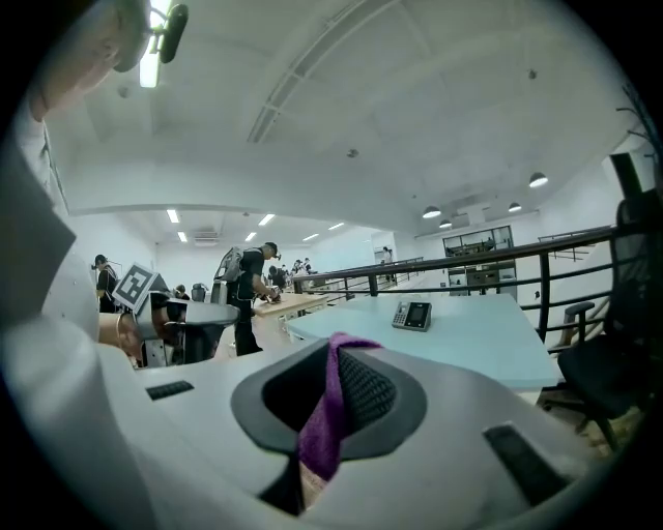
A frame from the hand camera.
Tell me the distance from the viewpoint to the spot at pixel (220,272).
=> 1.499m
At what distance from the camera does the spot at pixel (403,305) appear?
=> 0.646m
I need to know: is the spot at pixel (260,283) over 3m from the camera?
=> No
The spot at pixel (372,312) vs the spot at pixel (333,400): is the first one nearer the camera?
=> No
